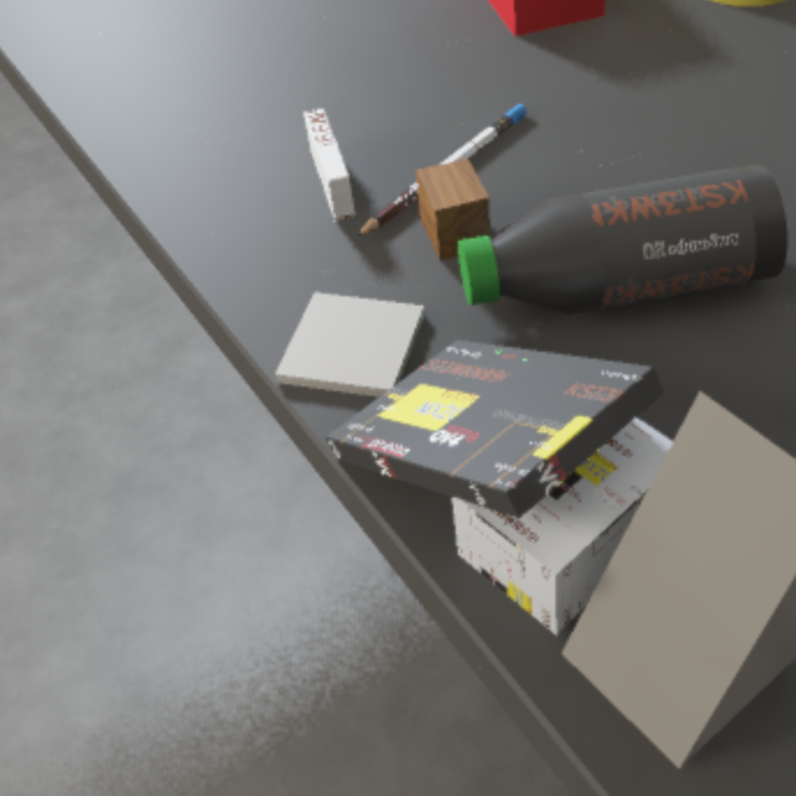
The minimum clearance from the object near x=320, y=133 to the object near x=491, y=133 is 11 mm.
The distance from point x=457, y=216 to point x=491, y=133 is 99 mm.
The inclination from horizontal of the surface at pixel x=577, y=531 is 1°.
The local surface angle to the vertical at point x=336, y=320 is 90°.
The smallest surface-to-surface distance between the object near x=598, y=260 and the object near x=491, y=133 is 69 mm.
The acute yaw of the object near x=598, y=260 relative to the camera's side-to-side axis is 9°.
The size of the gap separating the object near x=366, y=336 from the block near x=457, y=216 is 39 mm.
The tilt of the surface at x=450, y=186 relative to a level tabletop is 0°.
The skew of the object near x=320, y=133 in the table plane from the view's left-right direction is 76°.
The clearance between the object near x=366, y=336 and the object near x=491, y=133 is 46 mm.
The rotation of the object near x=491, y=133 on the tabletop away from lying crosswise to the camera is 48°.
